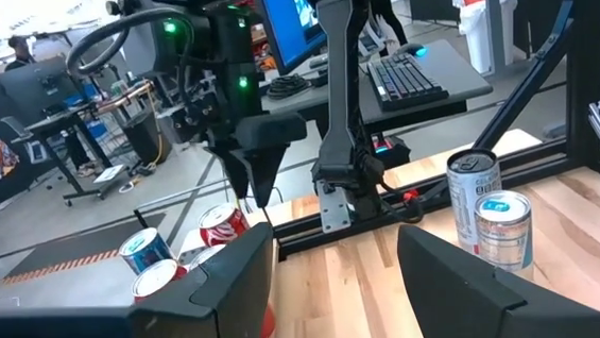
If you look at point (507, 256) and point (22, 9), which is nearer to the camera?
point (507, 256)

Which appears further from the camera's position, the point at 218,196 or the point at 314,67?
the point at 218,196

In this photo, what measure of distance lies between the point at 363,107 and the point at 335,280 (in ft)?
1.779

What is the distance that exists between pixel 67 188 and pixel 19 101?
1.378 metres

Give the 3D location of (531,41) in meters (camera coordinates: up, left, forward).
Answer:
(1.144, -2.087, 3.073)

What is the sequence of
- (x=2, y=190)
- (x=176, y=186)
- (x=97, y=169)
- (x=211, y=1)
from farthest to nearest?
(x=2, y=190), (x=97, y=169), (x=176, y=186), (x=211, y=1)

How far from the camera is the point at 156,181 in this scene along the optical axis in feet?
12.352

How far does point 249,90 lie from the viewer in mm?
364

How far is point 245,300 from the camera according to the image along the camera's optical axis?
0.240 ft

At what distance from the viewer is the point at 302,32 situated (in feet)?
2.945

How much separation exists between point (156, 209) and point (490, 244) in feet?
10.344

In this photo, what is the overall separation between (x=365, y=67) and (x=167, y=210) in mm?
2405

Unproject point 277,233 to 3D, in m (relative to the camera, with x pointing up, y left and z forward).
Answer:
(-0.123, 0.042, 0.654)

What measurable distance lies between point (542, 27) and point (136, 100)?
15.441 feet

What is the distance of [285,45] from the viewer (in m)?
0.821

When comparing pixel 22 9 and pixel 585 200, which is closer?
pixel 585 200

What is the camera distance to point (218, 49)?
13.77 inches

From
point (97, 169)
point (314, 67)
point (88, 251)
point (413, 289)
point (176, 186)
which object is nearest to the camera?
point (413, 289)

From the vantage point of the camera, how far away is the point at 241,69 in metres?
0.358

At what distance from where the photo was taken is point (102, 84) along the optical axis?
4548 millimetres

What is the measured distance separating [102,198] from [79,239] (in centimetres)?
84.1

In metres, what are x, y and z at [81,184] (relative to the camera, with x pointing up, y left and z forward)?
(-0.189, 2.669, 4.199)

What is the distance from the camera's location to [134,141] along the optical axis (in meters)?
4.213
